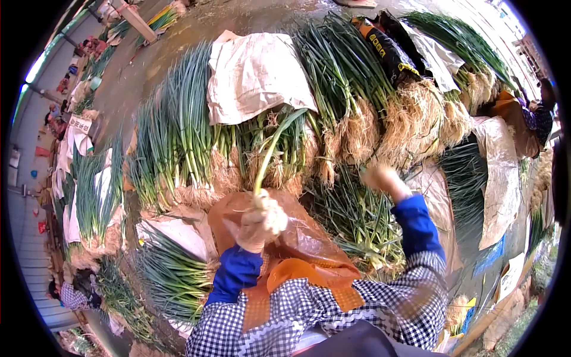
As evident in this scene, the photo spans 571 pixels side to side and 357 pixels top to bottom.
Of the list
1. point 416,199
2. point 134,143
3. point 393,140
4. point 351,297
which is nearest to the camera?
point 351,297

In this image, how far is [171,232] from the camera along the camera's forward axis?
2.874 feet

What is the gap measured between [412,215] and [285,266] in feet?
1.10

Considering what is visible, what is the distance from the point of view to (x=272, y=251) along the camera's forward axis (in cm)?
56.1

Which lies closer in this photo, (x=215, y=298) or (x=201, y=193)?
(x=215, y=298)

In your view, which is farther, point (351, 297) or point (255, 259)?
point (255, 259)

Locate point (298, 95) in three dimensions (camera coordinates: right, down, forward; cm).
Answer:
(3.3, -26.8, 52.8)

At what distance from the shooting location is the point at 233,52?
628 millimetres

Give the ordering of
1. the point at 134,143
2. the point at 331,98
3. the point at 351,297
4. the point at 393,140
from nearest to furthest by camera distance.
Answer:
the point at 351,297, the point at 393,140, the point at 331,98, the point at 134,143

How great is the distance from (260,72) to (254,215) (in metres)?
0.50

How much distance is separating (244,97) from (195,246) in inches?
31.82

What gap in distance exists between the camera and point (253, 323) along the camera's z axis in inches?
8.33

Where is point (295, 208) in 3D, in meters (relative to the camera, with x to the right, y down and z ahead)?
(0.022, 0.084, 0.545)

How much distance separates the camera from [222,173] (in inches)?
23.97

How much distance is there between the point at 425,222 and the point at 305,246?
34.5 cm

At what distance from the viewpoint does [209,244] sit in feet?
2.91

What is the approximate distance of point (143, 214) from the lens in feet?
2.70

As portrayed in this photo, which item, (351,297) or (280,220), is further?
(280,220)

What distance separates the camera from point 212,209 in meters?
0.57

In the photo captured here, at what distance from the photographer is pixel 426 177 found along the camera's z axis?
0.77 metres

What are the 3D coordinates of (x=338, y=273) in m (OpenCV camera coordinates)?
(0.142, 0.260, 0.451)

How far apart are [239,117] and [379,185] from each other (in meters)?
0.48

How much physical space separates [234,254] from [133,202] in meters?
1.30
